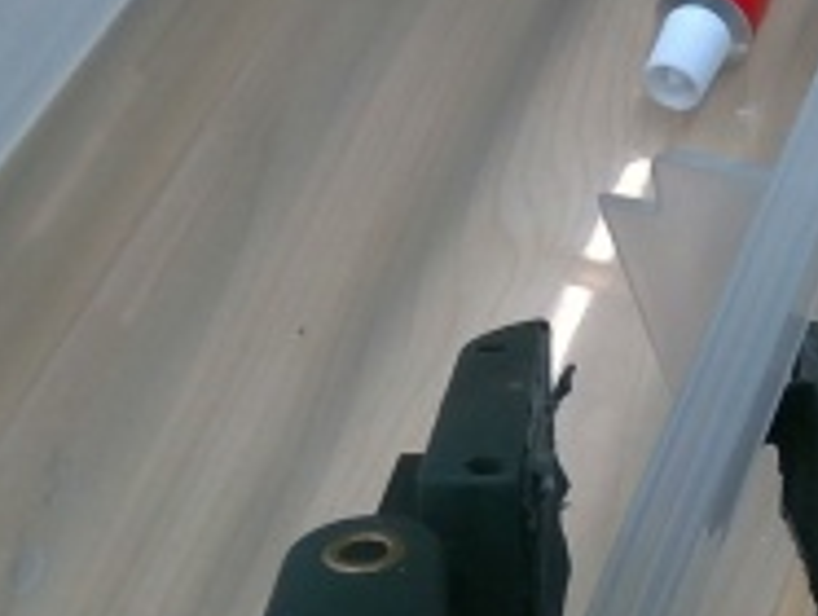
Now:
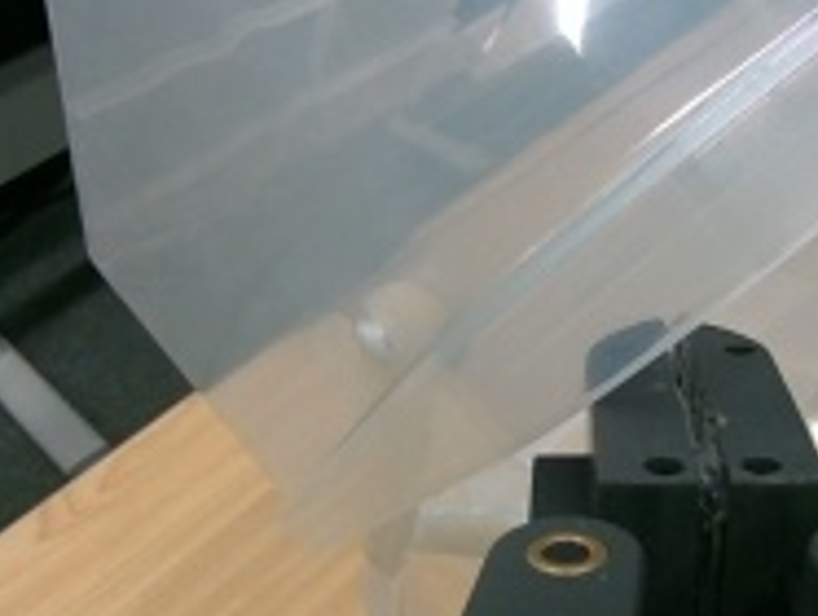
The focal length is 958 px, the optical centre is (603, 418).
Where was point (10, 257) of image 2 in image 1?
out of view
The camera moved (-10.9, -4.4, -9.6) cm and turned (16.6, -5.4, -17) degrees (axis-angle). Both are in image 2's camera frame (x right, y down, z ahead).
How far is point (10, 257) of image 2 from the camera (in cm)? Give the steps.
Match in image 1: out of view, so can't triangulate
Depth ≈ 174.9 cm
